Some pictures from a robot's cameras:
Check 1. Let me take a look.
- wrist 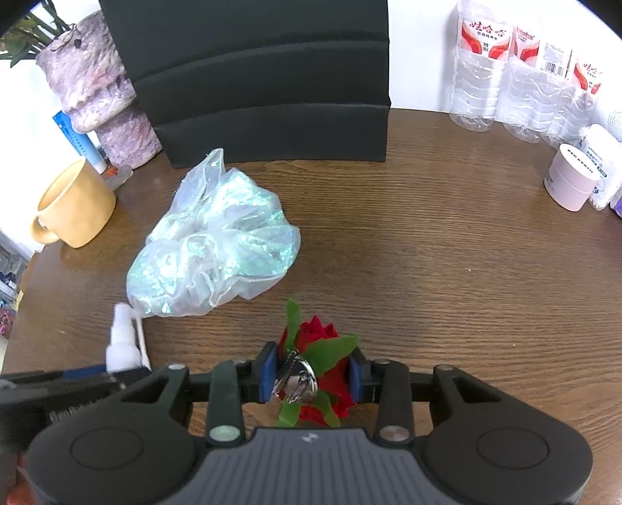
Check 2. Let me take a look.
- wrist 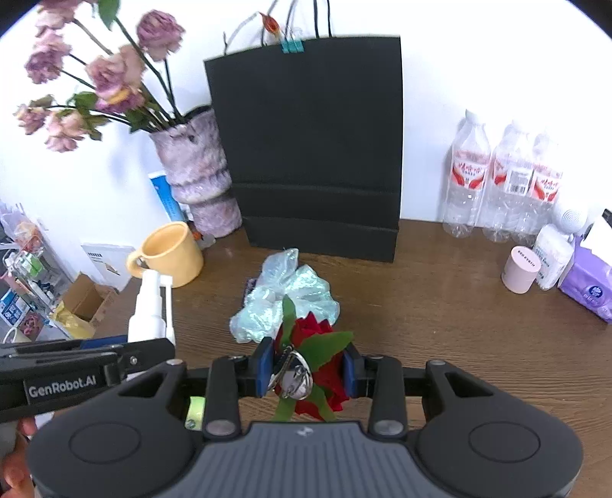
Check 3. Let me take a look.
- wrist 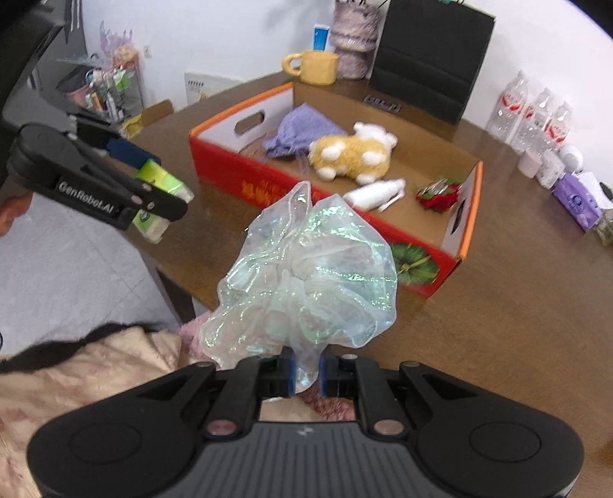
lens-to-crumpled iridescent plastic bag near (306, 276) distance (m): 0.130
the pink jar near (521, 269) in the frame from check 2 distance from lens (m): 0.325
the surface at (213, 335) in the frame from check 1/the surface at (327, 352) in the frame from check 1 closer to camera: surface at (327, 352) in the frame from check 1
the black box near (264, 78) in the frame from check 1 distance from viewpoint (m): 0.201
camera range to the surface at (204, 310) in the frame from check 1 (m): 0.192
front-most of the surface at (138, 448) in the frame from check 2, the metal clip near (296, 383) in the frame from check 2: surface at (138, 448) in the frame from check 2
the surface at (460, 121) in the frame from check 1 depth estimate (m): 0.280
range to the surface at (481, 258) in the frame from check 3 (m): 0.325
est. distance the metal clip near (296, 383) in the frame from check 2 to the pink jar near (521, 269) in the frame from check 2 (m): 0.380
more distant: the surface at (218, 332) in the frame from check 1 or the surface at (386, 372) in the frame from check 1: surface at (218, 332) in the frame from check 1
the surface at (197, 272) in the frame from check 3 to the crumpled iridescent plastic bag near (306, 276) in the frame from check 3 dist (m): 0.182
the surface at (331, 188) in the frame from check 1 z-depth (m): 0.254
